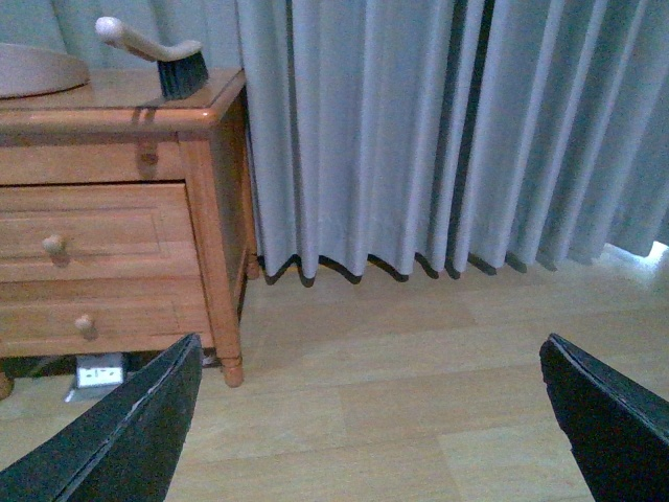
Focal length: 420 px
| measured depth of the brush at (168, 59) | 55 cm |
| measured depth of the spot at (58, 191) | 55 cm |
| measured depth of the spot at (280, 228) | 96 cm |
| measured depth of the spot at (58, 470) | 6 cm |
